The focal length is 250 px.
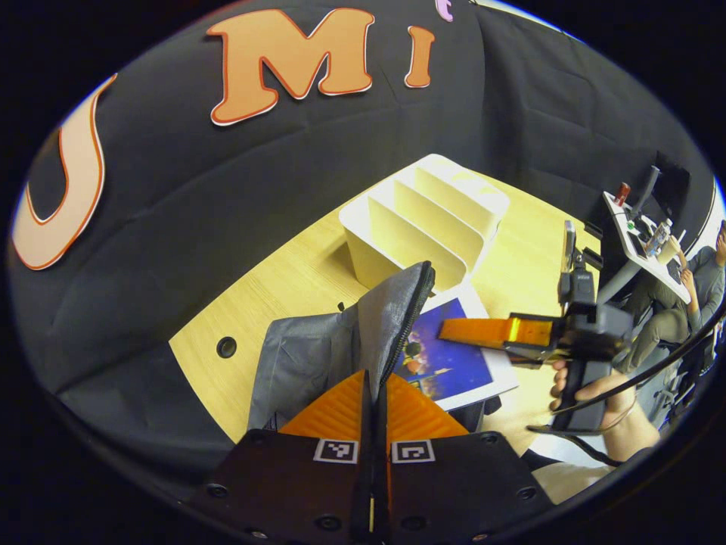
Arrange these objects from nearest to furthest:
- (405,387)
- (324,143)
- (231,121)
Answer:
(405,387), (231,121), (324,143)

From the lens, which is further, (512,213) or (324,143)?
(512,213)

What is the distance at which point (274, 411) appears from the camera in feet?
1.104

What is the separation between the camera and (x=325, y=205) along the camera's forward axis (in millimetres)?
680

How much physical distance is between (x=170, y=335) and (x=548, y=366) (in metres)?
0.920

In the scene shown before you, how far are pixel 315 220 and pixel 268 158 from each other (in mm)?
297

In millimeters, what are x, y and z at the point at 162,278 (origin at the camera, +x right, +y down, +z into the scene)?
(-416, 11, 372)

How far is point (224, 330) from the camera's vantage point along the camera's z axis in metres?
0.498

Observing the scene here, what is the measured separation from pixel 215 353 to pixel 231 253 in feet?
0.897

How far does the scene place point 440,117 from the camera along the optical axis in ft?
2.402

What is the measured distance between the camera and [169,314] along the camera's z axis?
1.438 ft

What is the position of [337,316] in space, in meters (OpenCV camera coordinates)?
(-0.051, 0.099, 0.476)

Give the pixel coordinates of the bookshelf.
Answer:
[425, 223]

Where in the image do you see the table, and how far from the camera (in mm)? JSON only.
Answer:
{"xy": [280, 291], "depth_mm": 561}

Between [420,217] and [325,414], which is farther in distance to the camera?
[420,217]

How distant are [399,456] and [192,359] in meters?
0.611

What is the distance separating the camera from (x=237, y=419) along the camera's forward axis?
1.190ft

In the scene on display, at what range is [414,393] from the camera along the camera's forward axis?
107 millimetres

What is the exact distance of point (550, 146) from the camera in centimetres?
76.9
